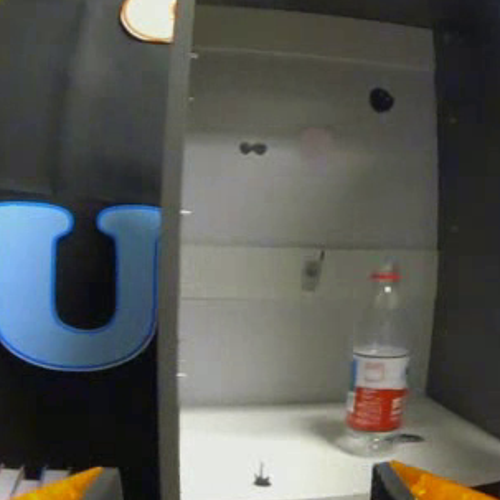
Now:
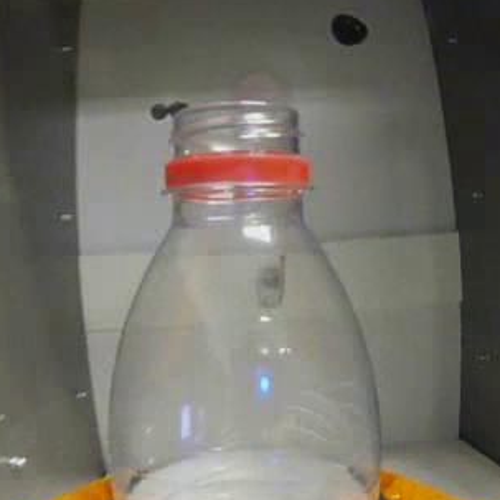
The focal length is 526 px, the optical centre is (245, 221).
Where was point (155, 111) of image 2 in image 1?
[243, 147]
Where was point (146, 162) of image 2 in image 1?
[231, 182]
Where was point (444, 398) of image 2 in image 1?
[418, 366]
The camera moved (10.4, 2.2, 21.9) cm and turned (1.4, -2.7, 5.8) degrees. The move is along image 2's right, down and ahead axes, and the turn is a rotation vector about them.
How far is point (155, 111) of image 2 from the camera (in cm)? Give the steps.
Match in image 1: (243, 147)
Lens distortion: too large to triangulate
Estimated depth ~ 47.3 cm
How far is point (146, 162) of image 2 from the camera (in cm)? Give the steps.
Match in image 1: (231, 182)
Lens distortion: too large to triangulate
Estimated depth ~ 46.9 cm
